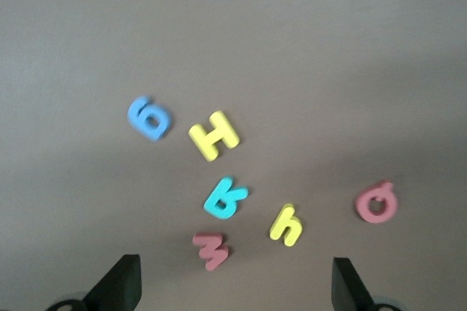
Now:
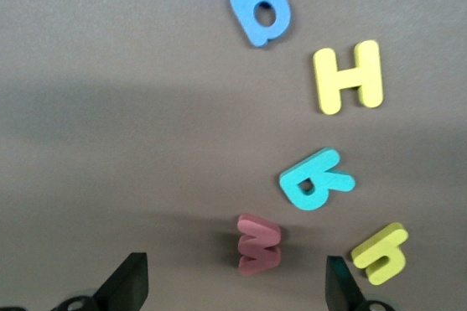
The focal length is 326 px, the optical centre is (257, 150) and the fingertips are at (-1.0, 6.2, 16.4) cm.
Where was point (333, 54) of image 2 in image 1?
[198, 127]
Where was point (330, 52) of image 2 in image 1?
[197, 127]
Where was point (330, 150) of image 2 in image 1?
[224, 178]
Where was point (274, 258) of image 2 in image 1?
[224, 253]
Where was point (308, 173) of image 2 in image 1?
[218, 196]
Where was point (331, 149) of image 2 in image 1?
[224, 178]
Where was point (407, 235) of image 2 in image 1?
[293, 209]
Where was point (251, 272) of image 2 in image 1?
[213, 267]
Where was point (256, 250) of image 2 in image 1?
[211, 253]
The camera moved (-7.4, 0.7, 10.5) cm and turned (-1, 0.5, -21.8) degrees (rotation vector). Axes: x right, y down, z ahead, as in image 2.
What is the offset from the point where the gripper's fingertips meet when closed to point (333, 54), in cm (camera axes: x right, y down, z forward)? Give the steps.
Same point in image 1: (198, 127)
Lens distortion: small
Corrected for the turn = (198, 127) rotated by (1, -0.5, 21.8) degrees = (209, 100)
Disparity in x = 209 - 333 = -124 px
Pixels from centre = 209 - 257 = -48 px
Depth = (focal length * move right - pixels from centre * move ahead) / disparity = (326 * (-7.4) - (-48) * 10.5) / (-124) = (-2412.4 - (-504)) / (-124) = -1908.4 / (-124) = 15.4 cm
Right of the camera = (x - centre x) * depth / focal length = (333 - 257) * 15.4 / 326 = 3.6 cm
Down from the camera = (y - centre y) * depth / focal length = (54 - 150) * 15.4 / 326 = -4.5 cm
From the fingertips = (right, down, depth) - fingertips = (3.6, -4.5, 15.4) - (-1.0, 6.2, 16.4) = (4.6, -10.7, -1.0) cm
Would closing now pinch that exact spot? no
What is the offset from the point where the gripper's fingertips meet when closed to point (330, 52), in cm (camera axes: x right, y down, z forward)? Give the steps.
Same point in image 1: (197, 127)
Lens distortion: small
Corrected for the turn = (197, 127) rotated by (1, -0.5, 21.8) degrees = (208, 100)
Disparity in x = 208 - 330 = -122 px
Pixels from centre = 208 - 257 = -49 px
Depth = (focal length * move right - pixels from centre * move ahead) / disparity = (326 * (-7.4) - (-49) * 10.5) / (-122) = (-2412.4 - (-514.5)) / (-122) = -1897.9 / (-122) = 15.6 cm
Right of the camera = (x - centre x) * depth / focal length = (330 - 257) * 15.6 / 326 = 3.5 cm
Down from the camera = (y - centre y) * depth / focal length = (52 - 150) * 15.6 / 326 = -4.7 cm
From the fingertips = (right, down, depth) - fingertips = (3.5, -4.7, 15.6) - (-1.0, 6.2, 16.4) = (4.5, -10.9, -0.8) cm
Would closing now pinch that exact spot? no
